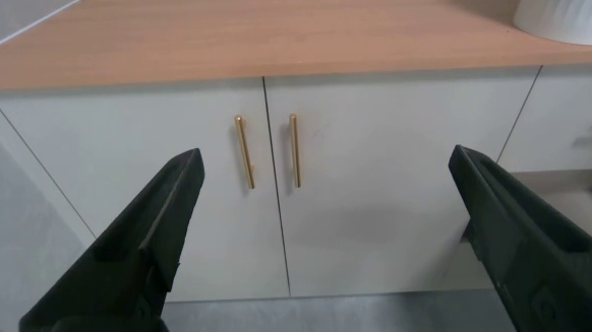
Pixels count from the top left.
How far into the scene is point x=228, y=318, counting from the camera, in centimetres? 96.6 centimetres.
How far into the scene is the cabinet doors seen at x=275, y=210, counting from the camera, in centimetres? 64.0 centimetres.
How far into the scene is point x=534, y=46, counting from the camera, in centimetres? 46.1 centimetres.
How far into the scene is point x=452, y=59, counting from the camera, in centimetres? 43.3 centimetres.
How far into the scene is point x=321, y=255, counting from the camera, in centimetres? 75.6 centimetres.
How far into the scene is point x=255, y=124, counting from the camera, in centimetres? 50.4 centimetres.
